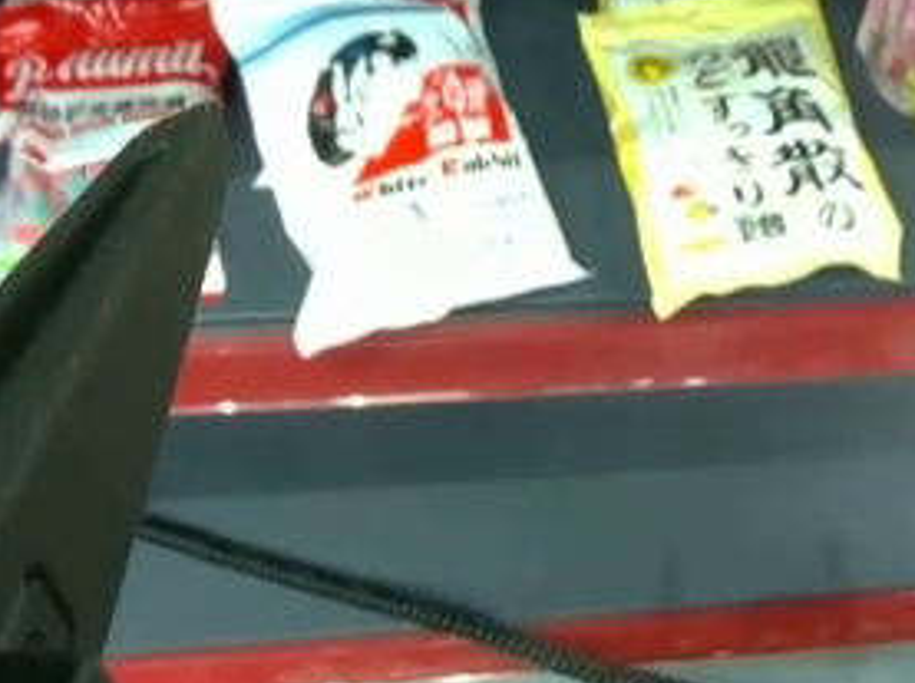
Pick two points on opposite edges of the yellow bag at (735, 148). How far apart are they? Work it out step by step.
Actual size ≈ 11.8 cm
Opposite edges: (626, 177), (849, 119)
Size in pixels = √((849 - 626)² + (177 - 119)²) = 230 px
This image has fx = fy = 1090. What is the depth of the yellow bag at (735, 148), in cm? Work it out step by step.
Distance = focal length · actual size / size in pixels = 1090 · 11.8 / 230 = 55.9 cm
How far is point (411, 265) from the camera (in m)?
0.472
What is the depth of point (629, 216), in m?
0.528
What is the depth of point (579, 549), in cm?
78.6
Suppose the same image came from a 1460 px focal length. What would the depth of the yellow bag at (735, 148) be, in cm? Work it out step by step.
Distance = focal length · actual size / size in pixels = 1460 · 11.8 / 230 = 74.9 cm
